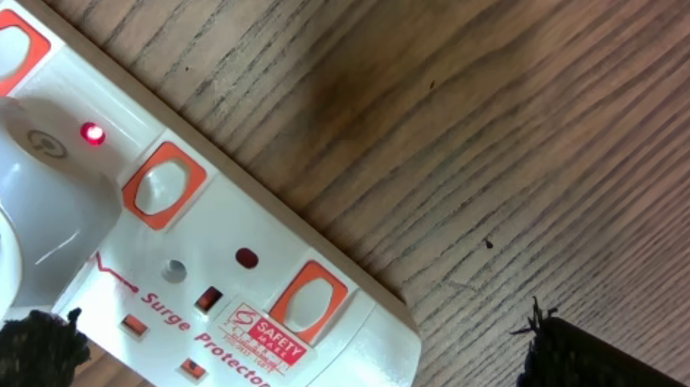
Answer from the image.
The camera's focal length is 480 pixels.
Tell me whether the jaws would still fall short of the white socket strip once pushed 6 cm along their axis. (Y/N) N
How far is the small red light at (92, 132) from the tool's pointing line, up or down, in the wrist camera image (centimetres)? up by 2.6 cm
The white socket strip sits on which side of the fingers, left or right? left
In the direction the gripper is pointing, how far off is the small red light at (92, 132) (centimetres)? 5.0 cm
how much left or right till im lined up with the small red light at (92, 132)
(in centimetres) left by 5.8 cm
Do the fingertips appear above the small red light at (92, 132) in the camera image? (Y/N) N
